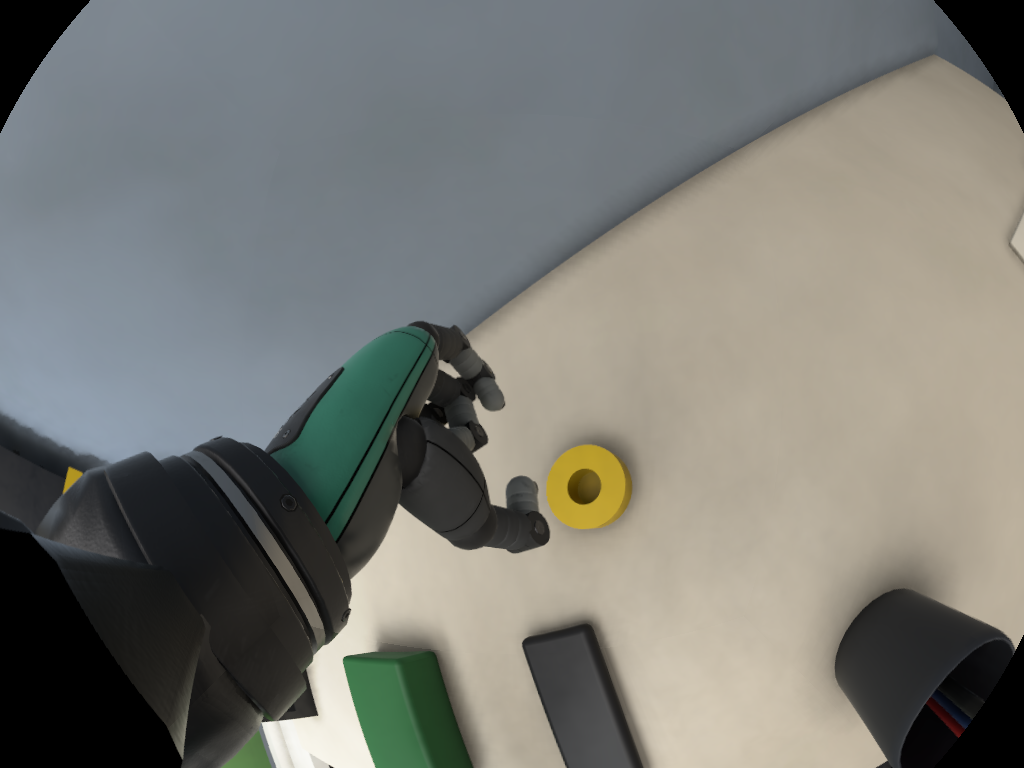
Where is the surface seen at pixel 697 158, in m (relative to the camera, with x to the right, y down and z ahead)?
(0.222, -0.269, 0.307)

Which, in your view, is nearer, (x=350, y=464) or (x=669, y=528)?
(x=350, y=464)

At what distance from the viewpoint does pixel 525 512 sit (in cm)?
14.8

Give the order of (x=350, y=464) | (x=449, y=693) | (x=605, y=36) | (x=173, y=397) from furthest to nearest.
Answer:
(x=173, y=397), (x=449, y=693), (x=605, y=36), (x=350, y=464)

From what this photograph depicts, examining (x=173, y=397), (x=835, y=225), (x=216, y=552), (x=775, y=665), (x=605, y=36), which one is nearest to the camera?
(x=216, y=552)

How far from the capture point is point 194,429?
407 millimetres

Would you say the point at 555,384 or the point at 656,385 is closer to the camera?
the point at 656,385

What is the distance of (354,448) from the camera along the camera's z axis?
0.255 ft

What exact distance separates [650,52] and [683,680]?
54.7 cm

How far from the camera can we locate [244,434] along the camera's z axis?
1.513 ft

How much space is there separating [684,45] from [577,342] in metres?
0.348

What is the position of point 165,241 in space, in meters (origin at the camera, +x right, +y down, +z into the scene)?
(-0.348, -0.143, 0.197)

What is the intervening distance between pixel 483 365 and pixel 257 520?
0.153 m

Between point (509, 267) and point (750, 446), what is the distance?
30.9 centimetres

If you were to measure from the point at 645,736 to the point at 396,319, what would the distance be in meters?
0.504

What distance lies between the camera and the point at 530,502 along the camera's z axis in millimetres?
152

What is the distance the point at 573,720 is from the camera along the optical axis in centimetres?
18.6

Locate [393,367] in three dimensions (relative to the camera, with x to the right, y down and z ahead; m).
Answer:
(-0.038, -0.005, 0.105)

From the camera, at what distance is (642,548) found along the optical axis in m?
0.239

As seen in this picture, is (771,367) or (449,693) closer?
(771,367)

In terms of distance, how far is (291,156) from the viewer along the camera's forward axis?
0.674 ft

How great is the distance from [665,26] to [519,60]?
156 mm

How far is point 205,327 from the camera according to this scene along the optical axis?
292 millimetres
